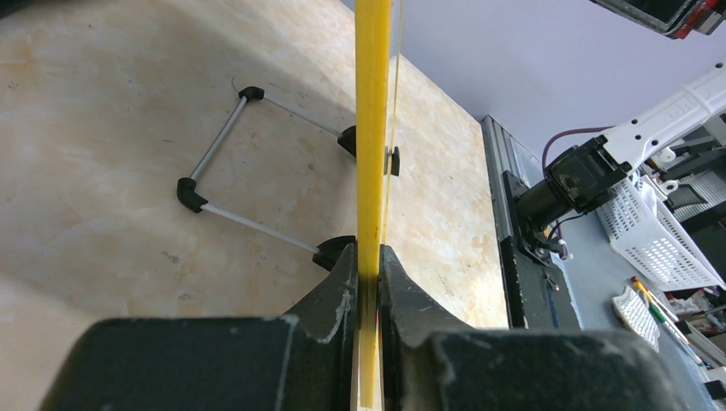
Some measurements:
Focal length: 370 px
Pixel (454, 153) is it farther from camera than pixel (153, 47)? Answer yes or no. Yes.
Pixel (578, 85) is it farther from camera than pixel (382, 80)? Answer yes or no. Yes.
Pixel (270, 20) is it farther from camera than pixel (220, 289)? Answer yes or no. Yes.
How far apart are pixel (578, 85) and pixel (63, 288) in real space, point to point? ~0.859m.
